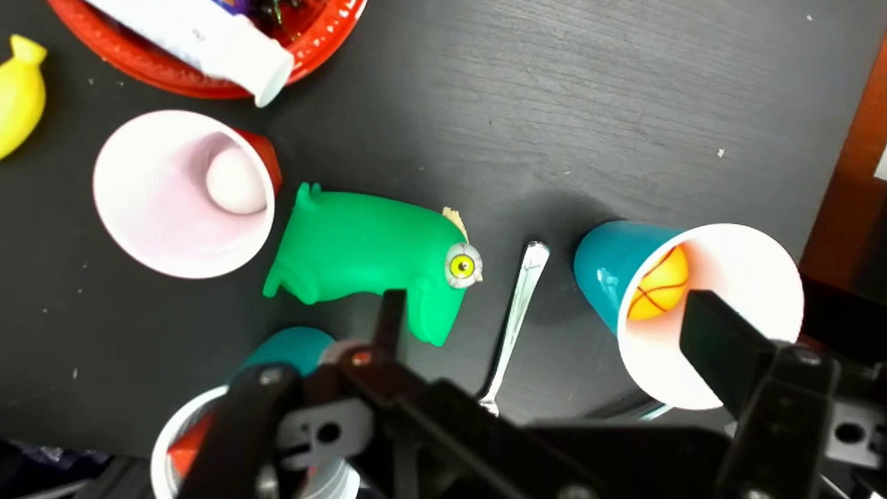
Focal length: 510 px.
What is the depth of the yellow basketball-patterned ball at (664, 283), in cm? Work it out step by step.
Physical size: about 5.1 cm
Edges: (643, 319), (684, 250)
Size in pixels = sqrt((684 - 643)^2 + (319 - 250)^2) = 80 px
Distance from the camera = focal length * physical size / size in pixels = 510 * 5.1 / 80 = 32.5 cm
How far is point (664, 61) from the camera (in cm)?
34.2
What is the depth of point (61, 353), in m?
0.346
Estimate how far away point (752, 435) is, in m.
0.083
